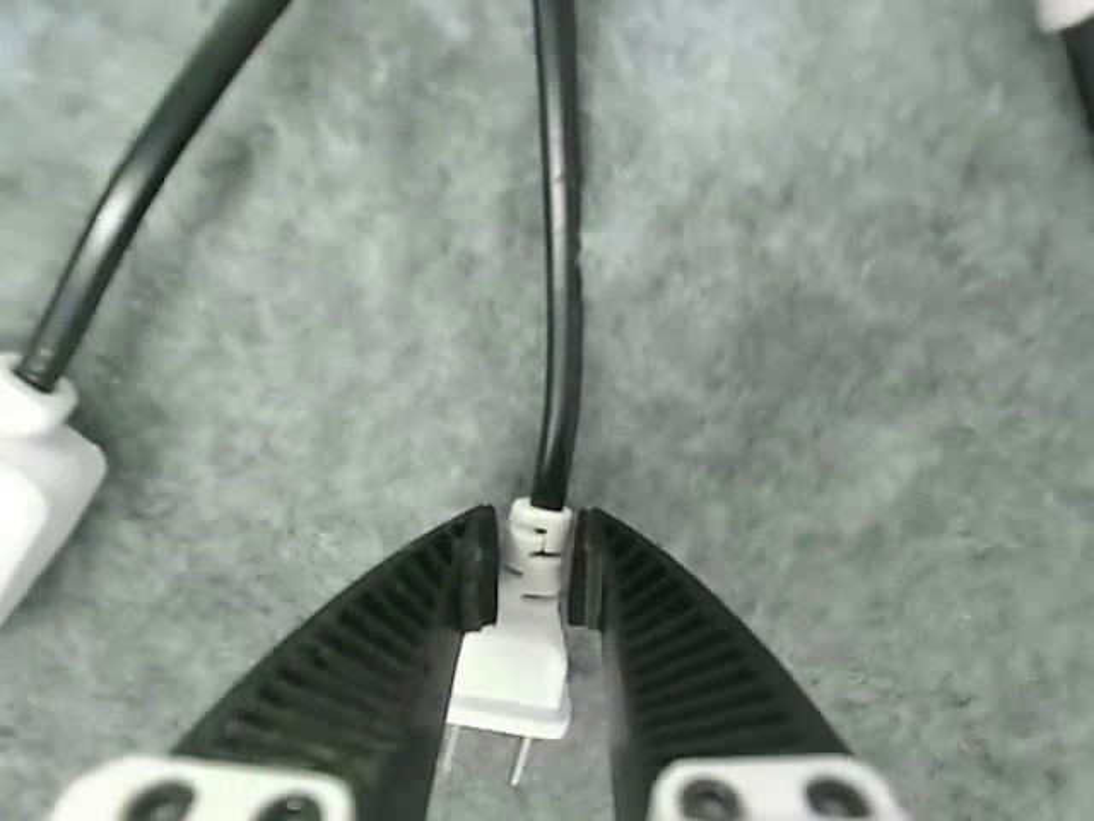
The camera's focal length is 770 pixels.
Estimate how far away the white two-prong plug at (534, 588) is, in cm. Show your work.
Physical size: about 4.0 cm
Edges: (505, 732), (550, 511)
Size in the image = sqrt((550 - 505)^2 + (732 - 511)^2) = 226 px
Distance from the camera = focal length * physical size / size in the image = 770 * 4.0 / 226 = 13.6 cm
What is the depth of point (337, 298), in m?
0.127
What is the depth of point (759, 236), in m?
0.128
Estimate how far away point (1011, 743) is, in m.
0.160
